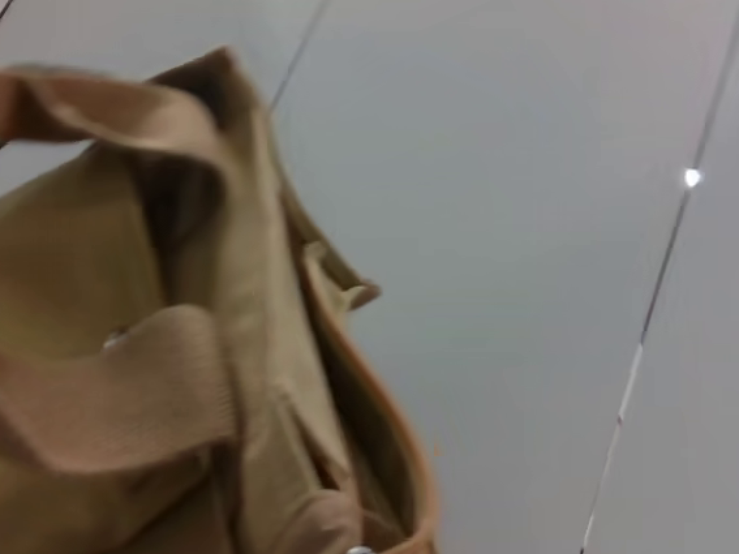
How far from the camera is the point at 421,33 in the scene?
2.614ft

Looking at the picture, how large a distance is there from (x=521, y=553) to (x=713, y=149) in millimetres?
361

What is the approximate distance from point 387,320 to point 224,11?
1.451 feet

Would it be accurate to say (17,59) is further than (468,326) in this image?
Yes

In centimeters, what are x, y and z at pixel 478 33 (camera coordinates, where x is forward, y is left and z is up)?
(77.8, -10.7, 24.0)

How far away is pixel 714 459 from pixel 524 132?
0.319 metres

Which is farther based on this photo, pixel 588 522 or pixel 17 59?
pixel 17 59

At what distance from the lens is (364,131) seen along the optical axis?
763 millimetres

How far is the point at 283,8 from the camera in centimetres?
87.0

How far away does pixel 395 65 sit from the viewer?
2.581 feet

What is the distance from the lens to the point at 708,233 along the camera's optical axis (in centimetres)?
63.0

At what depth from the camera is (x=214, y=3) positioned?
900 mm

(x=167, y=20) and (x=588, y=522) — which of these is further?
(x=167, y=20)

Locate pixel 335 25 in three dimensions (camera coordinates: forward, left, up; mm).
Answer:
(832, 36, 265)

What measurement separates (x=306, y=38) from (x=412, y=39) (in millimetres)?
119

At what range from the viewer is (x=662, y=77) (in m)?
0.706

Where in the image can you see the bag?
(91,386)

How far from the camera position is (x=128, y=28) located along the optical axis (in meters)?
0.919
